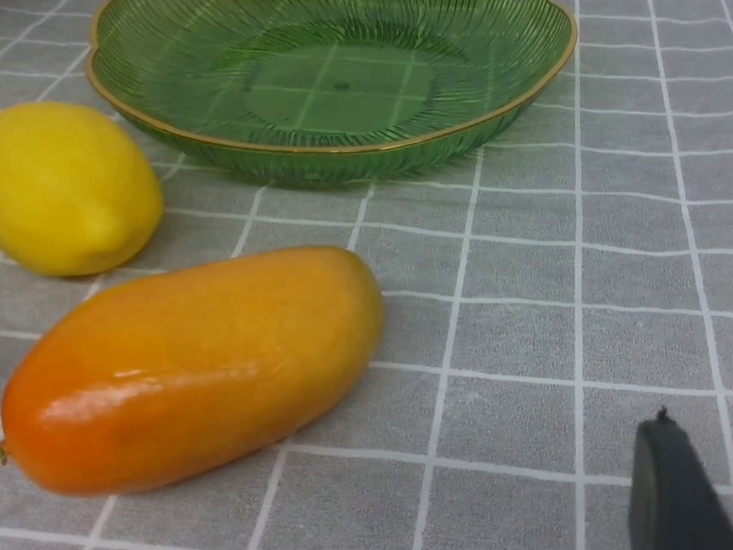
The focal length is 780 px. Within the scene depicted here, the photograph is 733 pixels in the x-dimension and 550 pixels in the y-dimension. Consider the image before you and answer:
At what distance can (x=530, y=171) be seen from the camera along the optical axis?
0.37 metres

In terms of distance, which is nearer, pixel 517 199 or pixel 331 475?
pixel 331 475

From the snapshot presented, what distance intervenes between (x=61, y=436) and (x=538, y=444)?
0.14 metres

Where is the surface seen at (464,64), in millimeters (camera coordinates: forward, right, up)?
(448, 56, 120)

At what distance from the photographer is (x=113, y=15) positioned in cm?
42.3

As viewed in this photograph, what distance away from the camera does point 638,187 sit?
35.8cm

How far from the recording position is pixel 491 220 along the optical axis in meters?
0.35

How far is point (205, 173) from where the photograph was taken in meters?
0.38

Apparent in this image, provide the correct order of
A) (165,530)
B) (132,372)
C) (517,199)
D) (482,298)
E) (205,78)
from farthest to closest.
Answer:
(205,78) > (517,199) > (482,298) > (165,530) > (132,372)

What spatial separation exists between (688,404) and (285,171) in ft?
0.63

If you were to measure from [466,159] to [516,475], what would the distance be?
0.592ft

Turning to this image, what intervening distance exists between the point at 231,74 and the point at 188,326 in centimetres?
25.8

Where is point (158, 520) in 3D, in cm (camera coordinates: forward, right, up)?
(24.7, -6.3, -7.5)

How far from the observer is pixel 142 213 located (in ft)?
1.03

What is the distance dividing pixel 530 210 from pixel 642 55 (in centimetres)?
17.0

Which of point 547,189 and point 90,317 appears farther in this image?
point 547,189

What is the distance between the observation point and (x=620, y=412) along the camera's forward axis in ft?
0.87

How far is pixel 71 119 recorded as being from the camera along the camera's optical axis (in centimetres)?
31.1

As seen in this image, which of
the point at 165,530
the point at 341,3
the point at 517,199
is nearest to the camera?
the point at 165,530

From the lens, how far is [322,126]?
1.341ft

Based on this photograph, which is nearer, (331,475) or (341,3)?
(331,475)

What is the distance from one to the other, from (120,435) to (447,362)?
0.390ft

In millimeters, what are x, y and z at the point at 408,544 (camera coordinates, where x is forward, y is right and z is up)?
(234, 13, -81)
